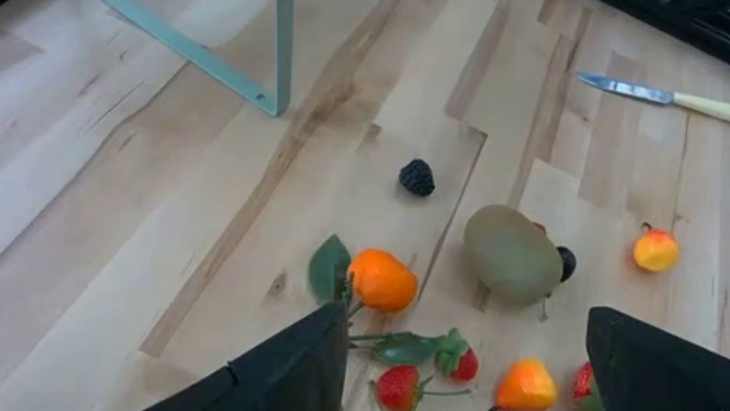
Q: If the gripper moves 60 cm in the direction it points, is it still short of the bumpy black berry, or not? Yes or no?
A: no
Q: In this image, is the round orange less than 9.1 cm from the tips of the fingers? Yes or no?
A: no
Q: The gripper must shift which way to line up with the fuzzy brown kiwi, left or right?
A: right
Q: Right or left: which way to slide the gripper toward the bumpy black berry?
A: left
Q: The fuzzy brown kiwi: how far in front of the fingers, along the direction the hand points? Use cm.
A: 19.5
